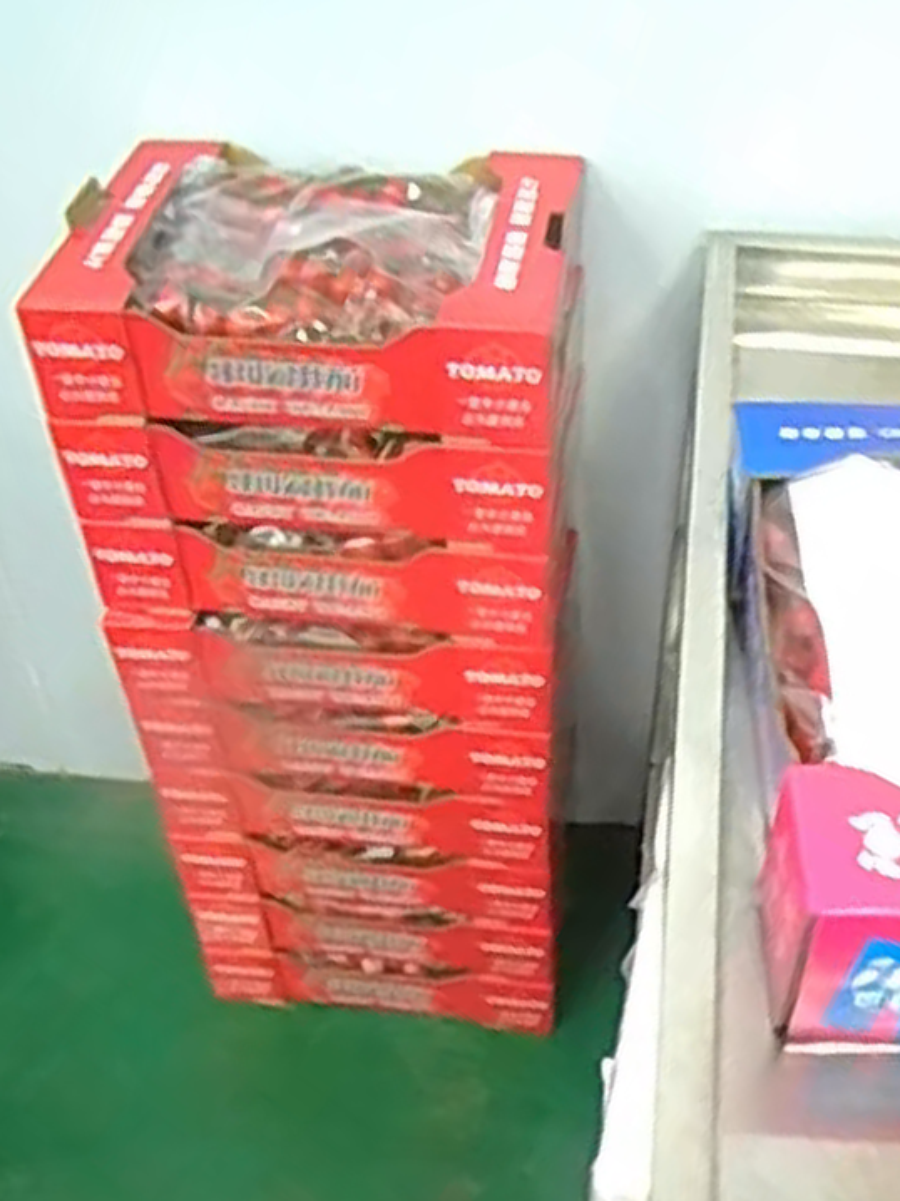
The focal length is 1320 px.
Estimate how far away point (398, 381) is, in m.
1.022
